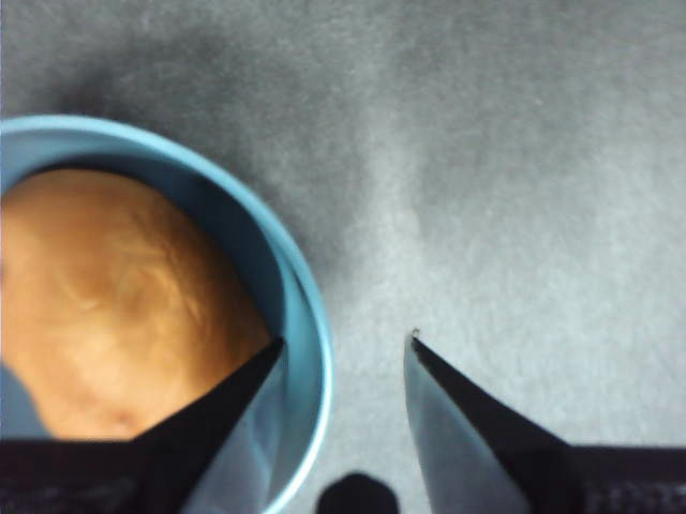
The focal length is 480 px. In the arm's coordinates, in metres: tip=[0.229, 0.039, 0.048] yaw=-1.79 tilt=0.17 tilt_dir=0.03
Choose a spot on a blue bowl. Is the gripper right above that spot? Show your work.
Blue bowl: at (36, 144)
Spot straight below the gripper: (355, 303)
Offset right in the picture: about -0.076 m
Offset up in the picture: about 0.054 m
Picture right, in the arm's axes = (cos(yaw), sin(yaw)) = (cos(-1.79), sin(-1.79)) = (-0.217, -0.976)
Picture up, in the arm's axes = (-sin(yaw), cos(yaw)) = (0.976, -0.217)
Move = offset right * picture right + offset up * picture up = -0.076 * (-0.217, -0.976) + 0.054 * (0.976, -0.217) = (0.069, 0.062) m
New position = tip + move = (0.229, 0.039) + (0.069, 0.062) = (0.298, 0.101) m
Distance to move = sqrt(0.069^2 + 0.062^2) = 0.093 m
Lined up (within 0.02 m)? 0.093 >= 0.02, so no
